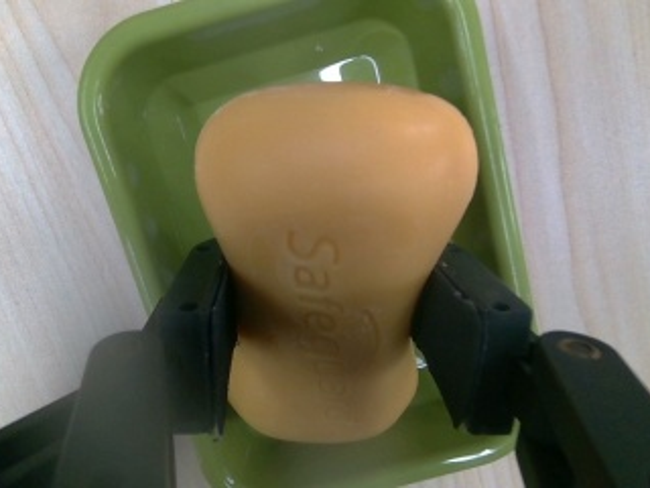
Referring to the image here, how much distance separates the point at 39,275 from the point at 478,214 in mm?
132

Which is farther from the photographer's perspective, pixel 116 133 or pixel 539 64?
pixel 539 64

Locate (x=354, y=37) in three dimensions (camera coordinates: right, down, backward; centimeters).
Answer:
(0.7, -5.3, -11.4)

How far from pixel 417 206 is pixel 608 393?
0.04 m

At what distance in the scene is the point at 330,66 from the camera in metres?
0.12

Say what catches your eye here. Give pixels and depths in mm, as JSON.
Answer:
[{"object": "green soap dish", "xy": [102, 123], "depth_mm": 95}, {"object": "orange soap bar", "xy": [334, 173], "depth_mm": 67}]

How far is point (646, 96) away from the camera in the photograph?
144 mm

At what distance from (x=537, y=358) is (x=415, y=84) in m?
0.08

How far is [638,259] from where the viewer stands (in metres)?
0.15

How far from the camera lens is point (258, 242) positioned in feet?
0.24

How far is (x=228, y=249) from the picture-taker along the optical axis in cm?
7.8

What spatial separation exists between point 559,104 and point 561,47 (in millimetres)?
17

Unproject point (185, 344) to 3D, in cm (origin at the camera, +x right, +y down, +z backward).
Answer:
(-2.2, 1.6, -6.9)

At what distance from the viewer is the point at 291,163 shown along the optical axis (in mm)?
67

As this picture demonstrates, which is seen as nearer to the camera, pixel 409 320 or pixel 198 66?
pixel 409 320

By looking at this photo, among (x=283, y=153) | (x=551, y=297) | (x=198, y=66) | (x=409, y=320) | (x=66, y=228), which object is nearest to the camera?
(x=283, y=153)

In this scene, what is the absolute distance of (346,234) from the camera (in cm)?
7.2

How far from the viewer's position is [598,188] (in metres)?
0.15
